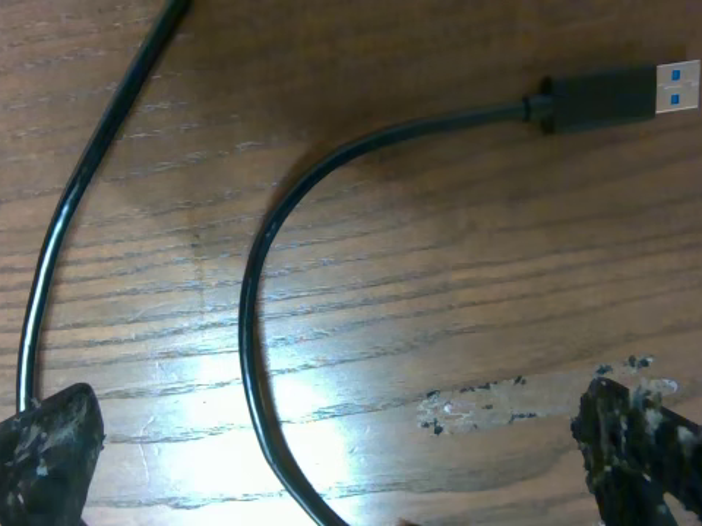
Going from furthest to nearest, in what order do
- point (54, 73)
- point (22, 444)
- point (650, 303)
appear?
point (650, 303) > point (54, 73) > point (22, 444)

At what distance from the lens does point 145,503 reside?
0.157 m

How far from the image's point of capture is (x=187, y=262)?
138 mm

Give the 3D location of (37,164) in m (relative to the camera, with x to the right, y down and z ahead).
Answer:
(-0.089, -0.028, 0.129)

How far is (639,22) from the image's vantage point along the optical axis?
127mm

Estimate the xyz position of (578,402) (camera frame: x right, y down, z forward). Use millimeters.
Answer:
(72, 44, 153)

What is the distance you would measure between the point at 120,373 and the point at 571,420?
144mm

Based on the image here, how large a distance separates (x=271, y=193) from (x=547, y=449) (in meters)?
0.120

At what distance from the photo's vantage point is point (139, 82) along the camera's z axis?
12.5 centimetres

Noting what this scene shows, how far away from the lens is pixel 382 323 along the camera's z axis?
14.4 centimetres

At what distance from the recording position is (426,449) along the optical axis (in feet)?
0.509

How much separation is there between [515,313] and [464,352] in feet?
0.064

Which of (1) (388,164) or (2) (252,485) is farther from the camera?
(2) (252,485)

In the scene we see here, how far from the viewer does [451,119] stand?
0.130 m

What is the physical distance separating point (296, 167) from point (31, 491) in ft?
0.308

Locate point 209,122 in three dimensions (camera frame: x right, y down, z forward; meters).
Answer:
(-0.039, -0.039, 0.129)

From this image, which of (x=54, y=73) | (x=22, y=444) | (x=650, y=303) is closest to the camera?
(x=22, y=444)

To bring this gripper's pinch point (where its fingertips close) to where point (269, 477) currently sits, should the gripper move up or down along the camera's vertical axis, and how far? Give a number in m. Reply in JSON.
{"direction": "down", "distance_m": 0.036}

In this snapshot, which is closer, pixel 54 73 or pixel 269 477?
pixel 54 73

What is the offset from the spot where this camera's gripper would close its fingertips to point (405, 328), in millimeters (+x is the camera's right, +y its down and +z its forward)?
(21, -15, 50)

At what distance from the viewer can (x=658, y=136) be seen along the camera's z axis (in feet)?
0.441

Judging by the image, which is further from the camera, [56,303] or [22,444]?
[56,303]

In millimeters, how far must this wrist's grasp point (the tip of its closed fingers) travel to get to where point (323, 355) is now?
52

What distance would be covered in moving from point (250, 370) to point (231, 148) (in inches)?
2.63

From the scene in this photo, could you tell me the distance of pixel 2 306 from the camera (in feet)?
0.455

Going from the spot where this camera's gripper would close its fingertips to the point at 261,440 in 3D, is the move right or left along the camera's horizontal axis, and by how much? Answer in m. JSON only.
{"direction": "left", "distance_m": 0.025}

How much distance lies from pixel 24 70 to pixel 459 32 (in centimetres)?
11.8
